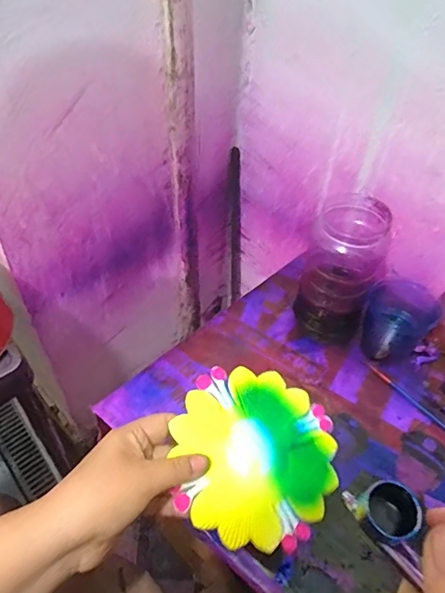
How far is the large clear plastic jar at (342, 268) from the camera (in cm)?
50.9
